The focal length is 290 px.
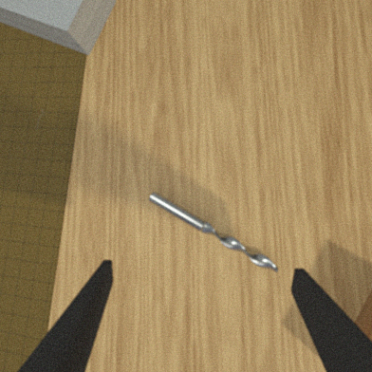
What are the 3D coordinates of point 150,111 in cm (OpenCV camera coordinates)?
(-2.1, -4.5, 16.7)

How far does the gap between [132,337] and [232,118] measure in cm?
13.1

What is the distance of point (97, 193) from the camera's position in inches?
6.61

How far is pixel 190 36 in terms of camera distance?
0.167 meters

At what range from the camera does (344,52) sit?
0.154 m

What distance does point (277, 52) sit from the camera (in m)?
0.159

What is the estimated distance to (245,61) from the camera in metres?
0.161

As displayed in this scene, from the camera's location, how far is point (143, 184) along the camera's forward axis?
0.539 ft

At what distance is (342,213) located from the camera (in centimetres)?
14.8

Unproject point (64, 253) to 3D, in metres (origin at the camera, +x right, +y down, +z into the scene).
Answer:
(-0.072, 0.039, 0.168)

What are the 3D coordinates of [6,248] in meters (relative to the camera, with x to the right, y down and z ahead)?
(-0.109, 0.037, 0.172)

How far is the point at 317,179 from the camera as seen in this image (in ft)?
0.496

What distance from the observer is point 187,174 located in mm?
161
